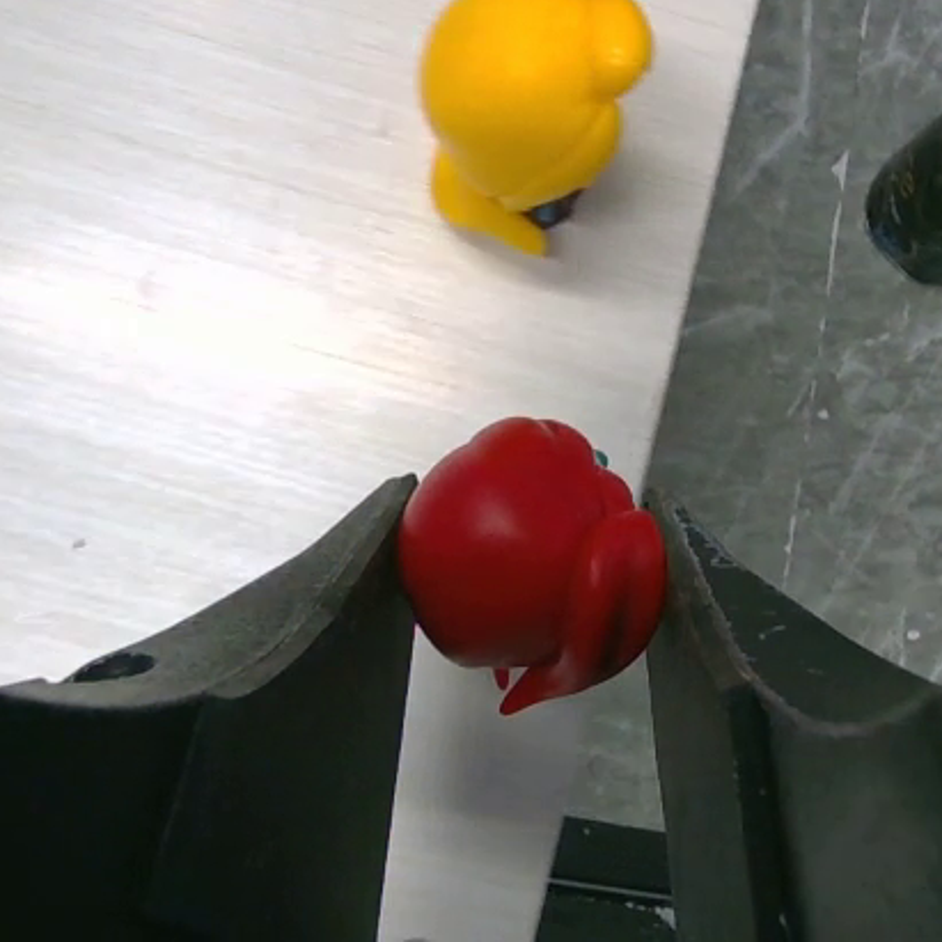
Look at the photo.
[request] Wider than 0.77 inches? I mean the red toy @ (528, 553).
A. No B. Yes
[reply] B
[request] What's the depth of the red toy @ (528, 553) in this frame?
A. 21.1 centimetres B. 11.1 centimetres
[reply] B
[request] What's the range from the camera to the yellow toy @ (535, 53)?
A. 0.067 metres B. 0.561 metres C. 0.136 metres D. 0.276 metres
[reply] C
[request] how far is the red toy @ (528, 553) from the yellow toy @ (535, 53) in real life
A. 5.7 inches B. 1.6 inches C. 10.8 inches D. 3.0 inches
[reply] D
